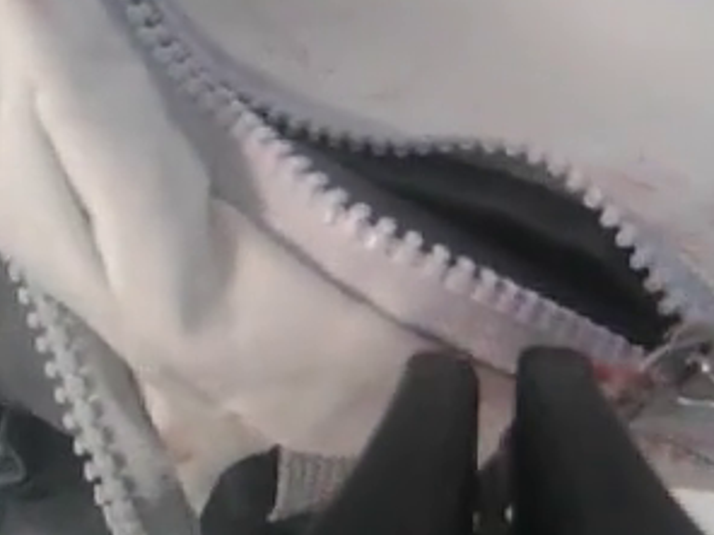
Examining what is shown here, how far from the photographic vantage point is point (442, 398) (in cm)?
10.4

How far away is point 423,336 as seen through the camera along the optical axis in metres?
0.147

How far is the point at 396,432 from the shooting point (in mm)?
99

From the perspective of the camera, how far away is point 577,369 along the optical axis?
0.110 metres

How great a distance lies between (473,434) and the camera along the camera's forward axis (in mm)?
100
